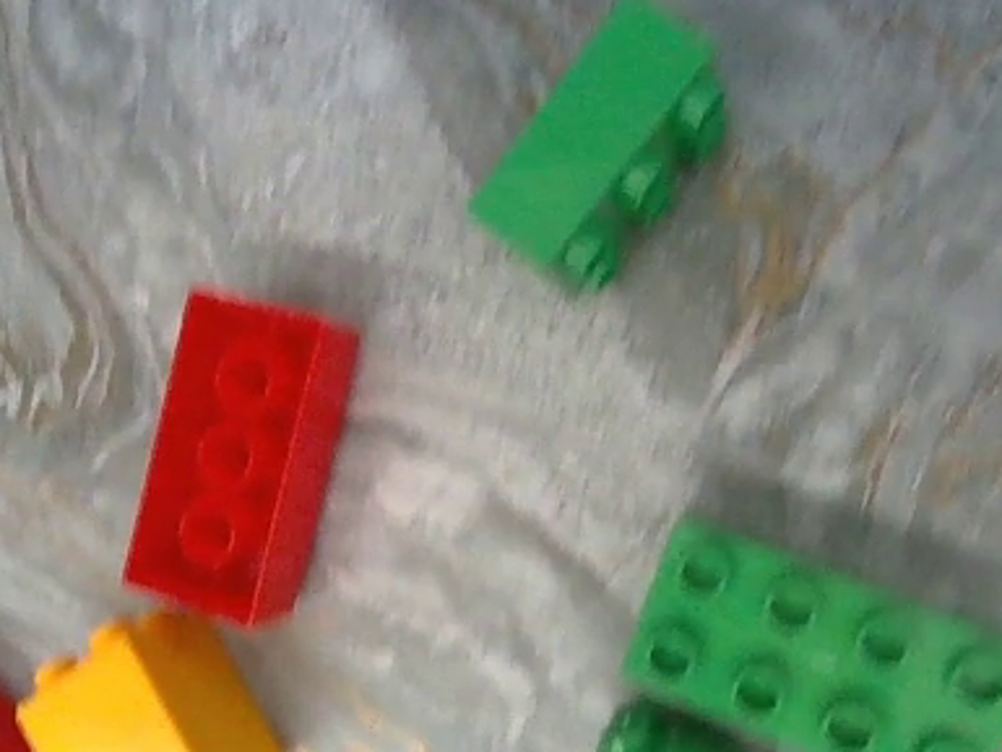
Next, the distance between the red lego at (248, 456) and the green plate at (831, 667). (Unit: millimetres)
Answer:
distance from the red lego at (248, 456) to the green plate at (831, 667) is roughly 118 millimetres
